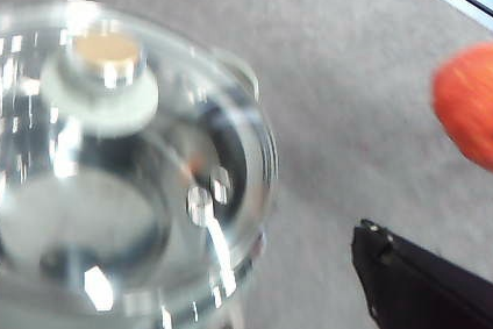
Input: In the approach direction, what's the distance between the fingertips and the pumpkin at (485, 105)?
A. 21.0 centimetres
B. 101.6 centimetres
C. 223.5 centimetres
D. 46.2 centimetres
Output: A. 21.0 centimetres
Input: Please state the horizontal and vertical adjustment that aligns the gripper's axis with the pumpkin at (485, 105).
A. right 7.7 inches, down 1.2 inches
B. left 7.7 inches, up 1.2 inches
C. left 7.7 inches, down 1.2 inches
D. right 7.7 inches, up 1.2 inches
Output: A. right 7.7 inches, down 1.2 inches
